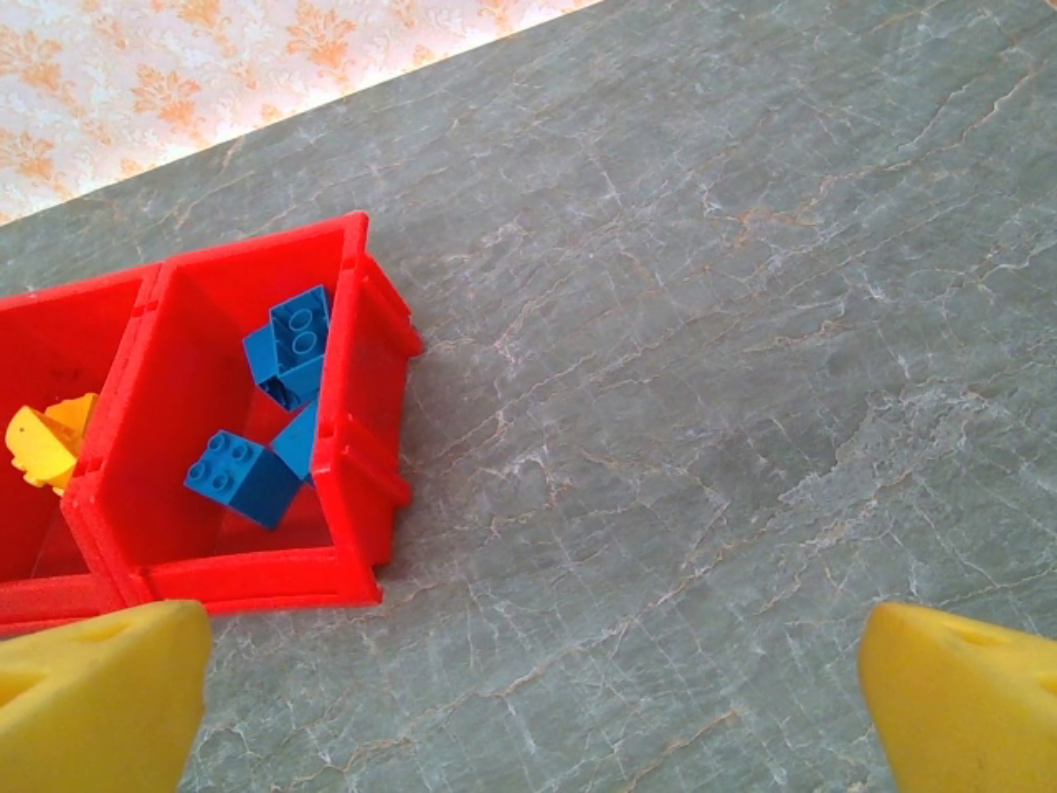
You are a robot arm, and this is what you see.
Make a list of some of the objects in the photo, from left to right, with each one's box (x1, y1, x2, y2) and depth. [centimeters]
red plastic bin: [0, 266, 159, 633]; 37.9 cm
yellow toy block: [5, 406, 81, 494]; 31.4 cm
yellow toy block: [45, 393, 99, 441]; 35.2 cm
red plastic bin: [63, 213, 421, 613]; 33.1 cm
blue toy block: [185, 431, 302, 529]; 30.4 cm
blue toy block: [243, 324, 299, 411]; 35.0 cm
blue toy block: [269, 286, 330, 403]; 33.1 cm
blue toy block: [271, 401, 317, 484]; 31.2 cm

